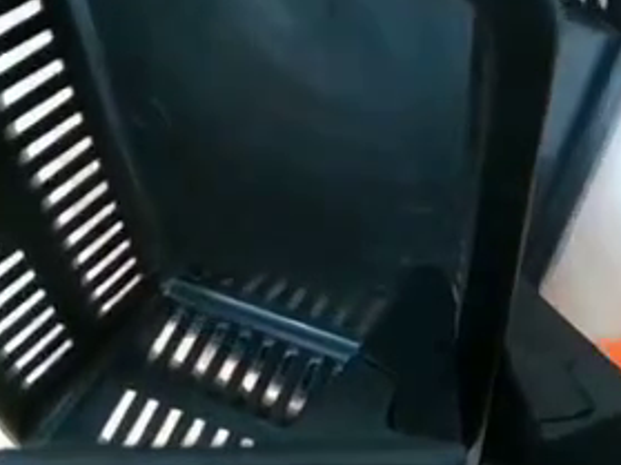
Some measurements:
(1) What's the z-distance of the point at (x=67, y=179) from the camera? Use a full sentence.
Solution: In this image, the depth of the point at (x=67, y=179) is roughly 172 millimeters.
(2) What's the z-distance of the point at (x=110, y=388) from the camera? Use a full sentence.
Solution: In this image, the depth of the point at (x=110, y=388) is roughly 188 millimeters.
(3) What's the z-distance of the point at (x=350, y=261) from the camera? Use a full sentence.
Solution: In this image, the depth of the point at (x=350, y=261) is roughly 170 millimeters.
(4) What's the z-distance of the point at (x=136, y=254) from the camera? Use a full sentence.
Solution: In this image, the depth of the point at (x=136, y=254) is roughly 196 millimeters.
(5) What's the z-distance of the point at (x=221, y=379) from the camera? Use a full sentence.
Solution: In this image, the depth of the point at (x=221, y=379) is roughly 187 millimeters.
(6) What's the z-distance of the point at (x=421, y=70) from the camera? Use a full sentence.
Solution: In this image, the depth of the point at (x=421, y=70) is roughly 126 millimeters.
